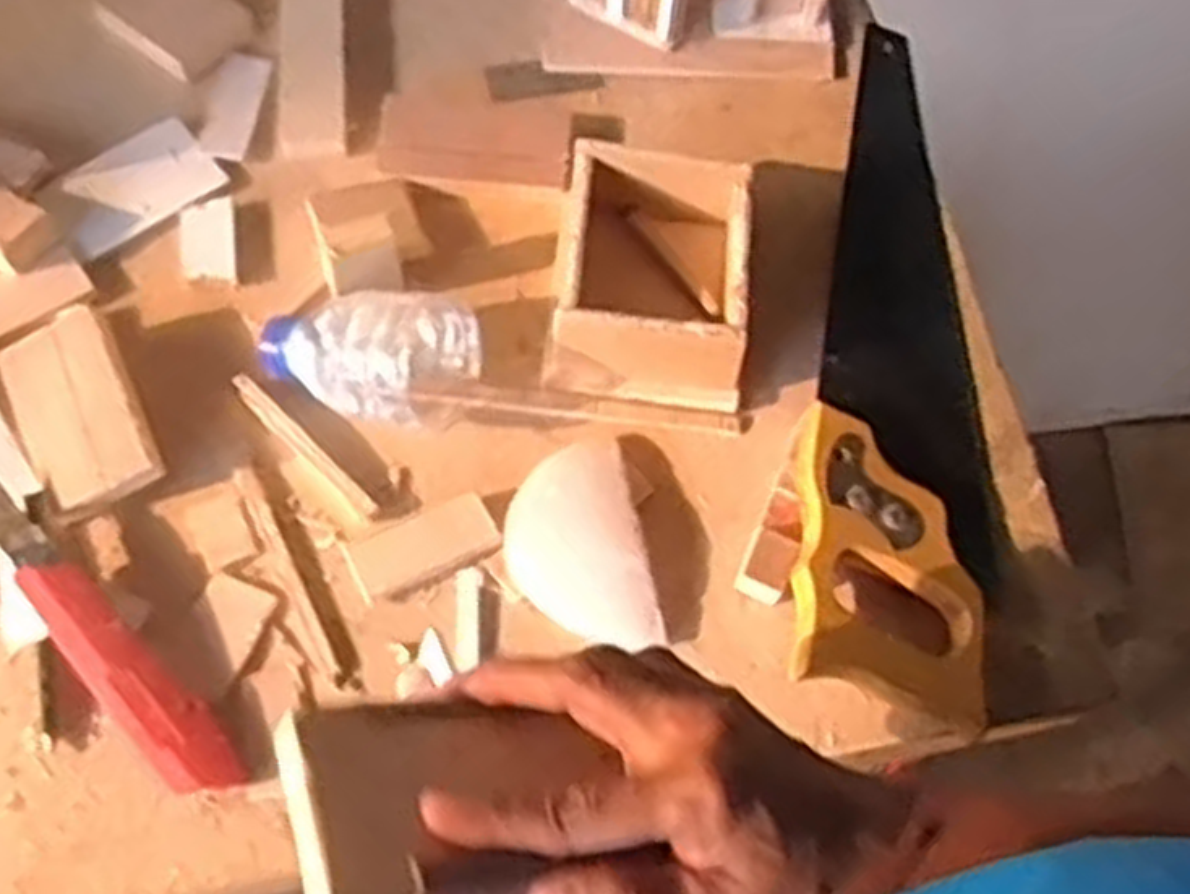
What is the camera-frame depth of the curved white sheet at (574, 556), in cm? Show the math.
Edges: (586, 436), (632, 651)
True span across the view ~ 10.5 cm
Span in the image = sqrt((632 - 586)**2 + (651 - 436)**2) = 220 px
Focal length ~ 1250 px
Depth = focal length * true span / span in the image = 1250 * 10.5 / 220 = 59.7 cm
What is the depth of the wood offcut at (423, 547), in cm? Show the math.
Edges: (355, 580), (493, 518)
True span across the view ~ 7.3 cm
Span in the image = sqrt((493 - 355)**2 + (580 - 518)**2) = 151 px
Depth = focal length * true span / span in the image = 1250 * 7.3 / 151 = 60.4 cm
